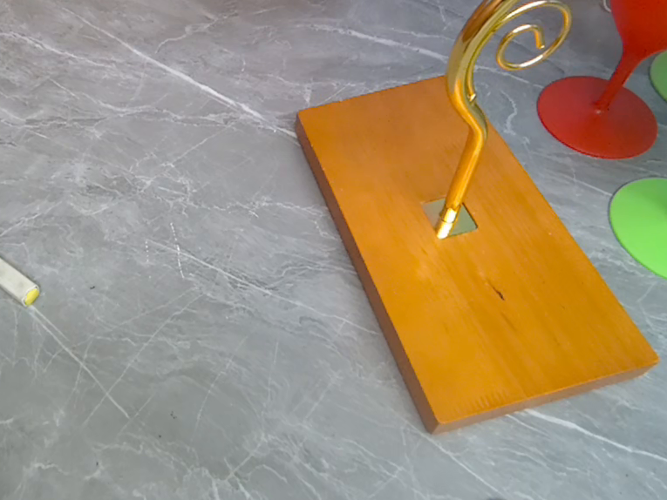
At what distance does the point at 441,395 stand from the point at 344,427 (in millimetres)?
52

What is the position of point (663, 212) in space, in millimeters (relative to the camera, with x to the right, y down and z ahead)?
(196, -25, 426)

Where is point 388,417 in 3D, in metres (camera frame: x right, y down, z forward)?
(0.024, 0.082, 0.338)

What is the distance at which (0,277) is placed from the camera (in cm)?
33.5

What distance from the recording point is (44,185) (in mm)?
385

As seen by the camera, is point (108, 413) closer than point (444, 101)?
Yes

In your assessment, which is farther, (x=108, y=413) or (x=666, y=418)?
(x=666, y=418)

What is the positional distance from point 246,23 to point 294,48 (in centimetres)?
5.1

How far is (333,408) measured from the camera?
0.335 m

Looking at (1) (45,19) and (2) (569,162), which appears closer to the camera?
(2) (569,162)

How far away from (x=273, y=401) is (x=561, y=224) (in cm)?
19.6

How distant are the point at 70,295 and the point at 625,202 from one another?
1.170 ft

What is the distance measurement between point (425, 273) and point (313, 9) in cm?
26.5

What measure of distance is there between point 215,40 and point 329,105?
0.426 feet

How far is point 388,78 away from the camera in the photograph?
0.472 metres

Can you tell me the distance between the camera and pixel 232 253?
375 millimetres

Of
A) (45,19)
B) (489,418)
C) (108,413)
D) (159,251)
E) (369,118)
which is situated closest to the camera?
(108,413)

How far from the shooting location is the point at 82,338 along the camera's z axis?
0.334 metres

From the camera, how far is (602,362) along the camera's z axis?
347mm

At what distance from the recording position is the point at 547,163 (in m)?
0.442

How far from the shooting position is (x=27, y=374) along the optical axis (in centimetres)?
31.8

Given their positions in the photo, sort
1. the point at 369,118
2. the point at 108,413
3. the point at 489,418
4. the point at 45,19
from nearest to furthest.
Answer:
the point at 108,413 < the point at 489,418 < the point at 369,118 < the point at 45,19

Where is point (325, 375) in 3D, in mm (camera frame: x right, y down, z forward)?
(-8, 65, 344)
